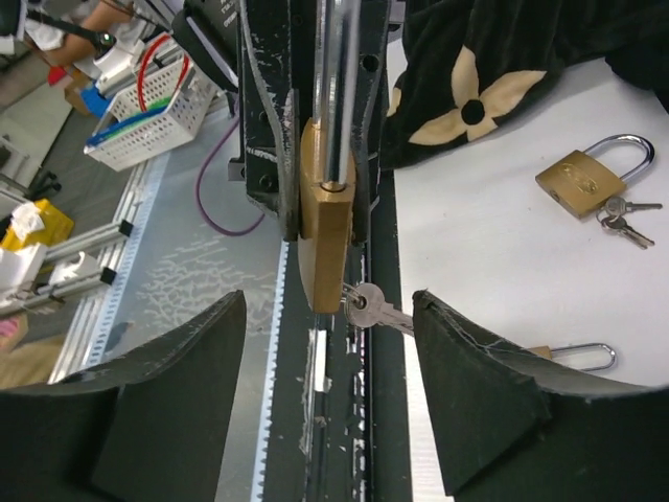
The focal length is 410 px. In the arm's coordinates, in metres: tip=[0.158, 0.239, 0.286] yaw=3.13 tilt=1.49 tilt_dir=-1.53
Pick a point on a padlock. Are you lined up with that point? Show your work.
Padlock: at (322, 224)
Going straight down, the gripper lands at: (329, 298)
Error right in the picture ≈ 0.017 m
Error up in the picture ≈ 0.002 m
Picture right, in the arm's axes = (cos(yaw), sin(yaw)) = (cos(3.13), sin(3.13)) = (-1.000, 0.012)
Picture up, in the arm's axes = (-sin(yaw), cos(yaw)) = (-0.012, -1.000)
Move = error right × picture right + error up × picture up = 0.017 × (-1.000, 0.012) + 0.002 × (-0.012, -1.000) = (-0.017, -0.002) m
New position = tip + move = (0.158, 0.239) + (-0.017, -0.002) = (0.141, 0.237) m
Length of the move = √((-0.017)² + (-0.002)²) = 0.017 m
Lined up (within 0.02 m)? 0.017 < 0.02, so yes
